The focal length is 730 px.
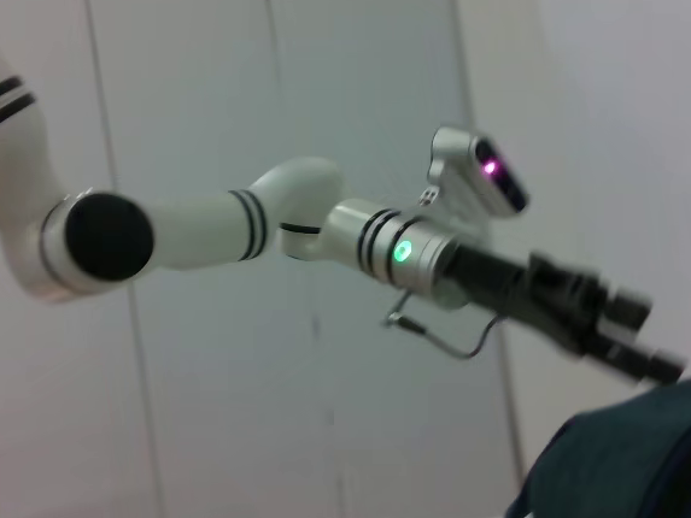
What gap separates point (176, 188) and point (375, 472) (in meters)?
0.696

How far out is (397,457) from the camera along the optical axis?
146.8 cm

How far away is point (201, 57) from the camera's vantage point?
56.76 inches

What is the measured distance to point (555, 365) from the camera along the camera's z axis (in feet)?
3.984

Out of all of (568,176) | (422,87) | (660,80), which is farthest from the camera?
(422,87)

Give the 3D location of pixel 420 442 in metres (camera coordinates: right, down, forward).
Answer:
(0.149, 0.368, 1.466)

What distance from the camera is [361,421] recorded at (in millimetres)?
1468

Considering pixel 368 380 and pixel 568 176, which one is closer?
pixel 568 176

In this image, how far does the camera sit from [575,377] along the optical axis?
1.146 metres

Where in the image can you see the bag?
[636,470]

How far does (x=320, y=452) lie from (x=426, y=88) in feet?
2.473

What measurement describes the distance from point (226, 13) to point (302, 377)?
73.5 cm

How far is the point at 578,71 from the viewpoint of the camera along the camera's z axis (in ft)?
3.100

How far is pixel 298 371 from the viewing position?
146.9 cm

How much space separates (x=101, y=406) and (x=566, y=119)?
1044 mm

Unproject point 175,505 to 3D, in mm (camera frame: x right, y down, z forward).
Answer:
(-343, 498, 1485)

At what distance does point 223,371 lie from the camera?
4.835ft

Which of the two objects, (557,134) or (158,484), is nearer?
(557,134)
